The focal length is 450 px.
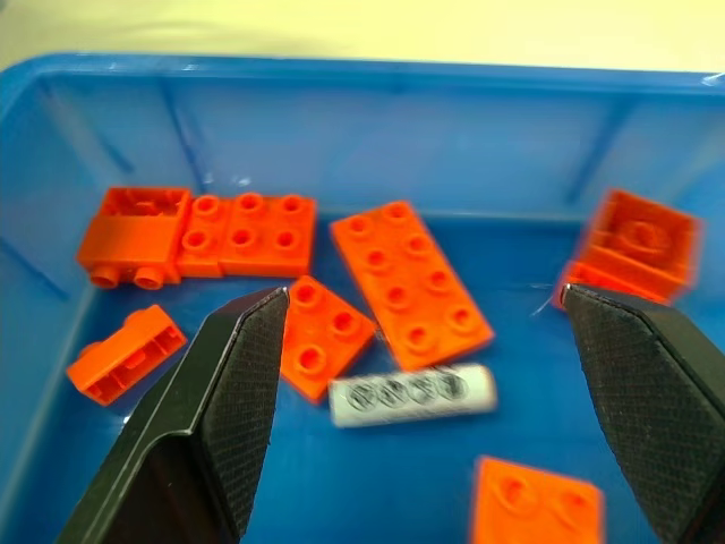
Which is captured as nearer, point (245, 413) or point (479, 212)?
point (245, 413)

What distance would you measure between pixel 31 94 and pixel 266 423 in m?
0.13

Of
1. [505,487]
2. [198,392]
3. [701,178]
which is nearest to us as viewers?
[198,392]

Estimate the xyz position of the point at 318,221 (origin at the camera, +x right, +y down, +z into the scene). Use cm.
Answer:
(-1.5, -2.0, 17.6)

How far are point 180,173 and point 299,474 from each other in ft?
0.37

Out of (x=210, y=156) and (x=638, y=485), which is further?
(x=210, y=156)

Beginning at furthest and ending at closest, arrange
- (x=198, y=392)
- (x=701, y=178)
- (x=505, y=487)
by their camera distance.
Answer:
(x=701, y=178) → (x=505, y=487) → (x=198, y=392)

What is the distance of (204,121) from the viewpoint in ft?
0.48

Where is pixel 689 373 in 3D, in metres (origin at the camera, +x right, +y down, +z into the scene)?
(0.047, 0.014, 0.063)

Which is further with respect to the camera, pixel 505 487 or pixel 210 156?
pixel 210 156

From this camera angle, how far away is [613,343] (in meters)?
0.08

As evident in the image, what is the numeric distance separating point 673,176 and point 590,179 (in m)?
0.03

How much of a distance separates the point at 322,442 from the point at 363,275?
0.05 meters

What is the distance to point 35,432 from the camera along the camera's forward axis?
0.417ft

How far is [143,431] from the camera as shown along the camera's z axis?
0.181ft

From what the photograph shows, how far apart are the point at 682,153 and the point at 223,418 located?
0.16 metres

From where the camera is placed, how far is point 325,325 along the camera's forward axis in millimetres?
142

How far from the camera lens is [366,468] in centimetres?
12.6

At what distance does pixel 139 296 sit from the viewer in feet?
0.51

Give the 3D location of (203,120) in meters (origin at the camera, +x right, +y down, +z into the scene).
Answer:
(-0.051, -0.050, 0.147)

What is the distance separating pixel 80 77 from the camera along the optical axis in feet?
0.44

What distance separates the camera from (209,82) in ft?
0.45
